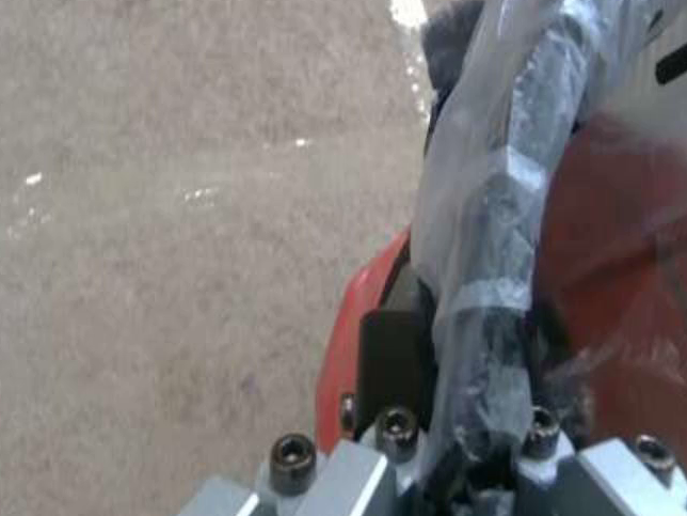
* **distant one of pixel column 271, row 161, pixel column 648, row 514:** Pixel column 271, row 161
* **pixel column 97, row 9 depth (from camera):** 455 millimetres
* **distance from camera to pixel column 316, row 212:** 457 millimetres
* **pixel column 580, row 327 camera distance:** 202 millimetres
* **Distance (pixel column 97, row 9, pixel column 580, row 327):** 427 millimetres
